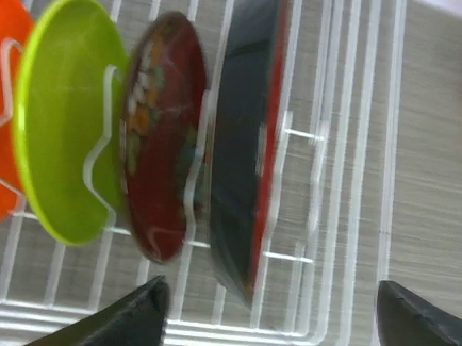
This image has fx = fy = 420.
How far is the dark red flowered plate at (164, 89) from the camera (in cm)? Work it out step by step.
True size ≈ 13.8 cm
Opposite edges: (142, 250), (176, 12)
Size in the image = √((176 - 142)² + (250 - 12)²) = 240 px
Distance from the camera = focal length · true size / size in the image = 420 · 13.8 / 240 = 24.1 cm
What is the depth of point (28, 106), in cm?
19.2
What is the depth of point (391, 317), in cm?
12.7
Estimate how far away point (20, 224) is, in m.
0.31
